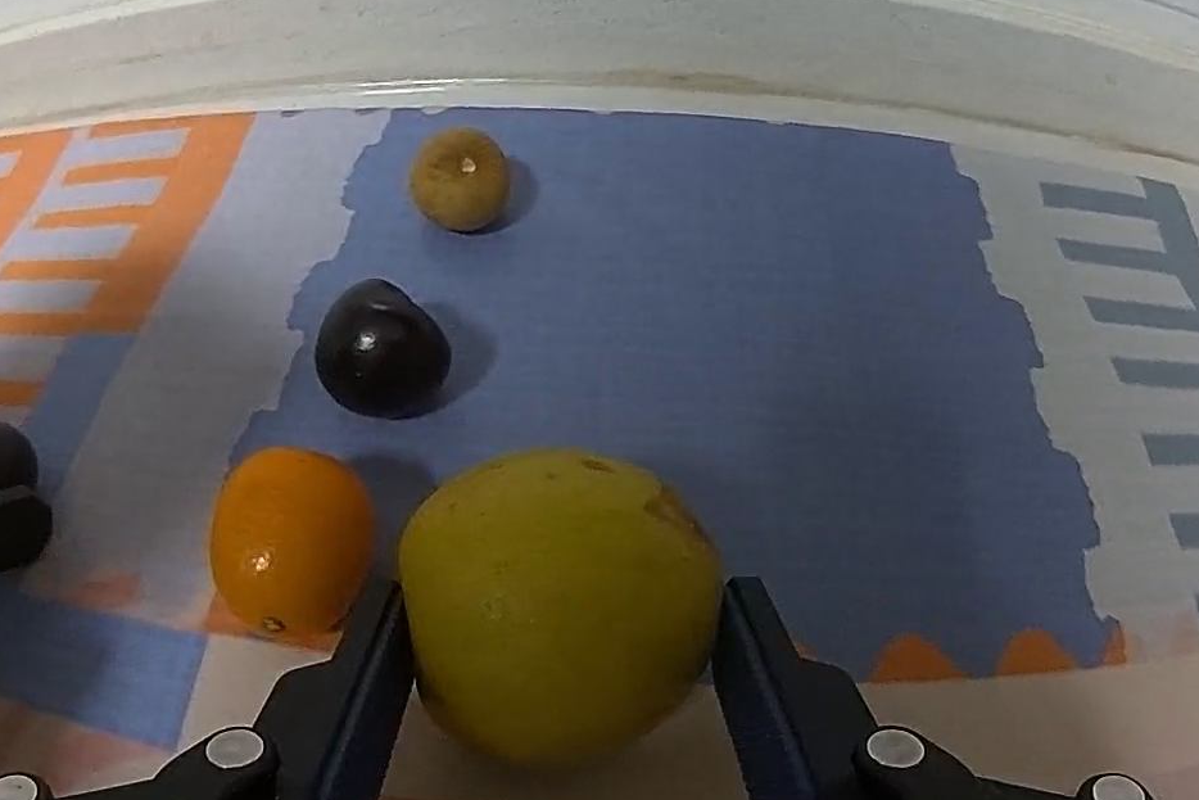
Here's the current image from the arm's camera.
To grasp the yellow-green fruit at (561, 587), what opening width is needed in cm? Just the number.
4.3
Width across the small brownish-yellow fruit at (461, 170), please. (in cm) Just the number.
2.7
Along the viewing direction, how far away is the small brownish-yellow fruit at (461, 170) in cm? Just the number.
19.9
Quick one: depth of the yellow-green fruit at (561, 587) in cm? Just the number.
9.7
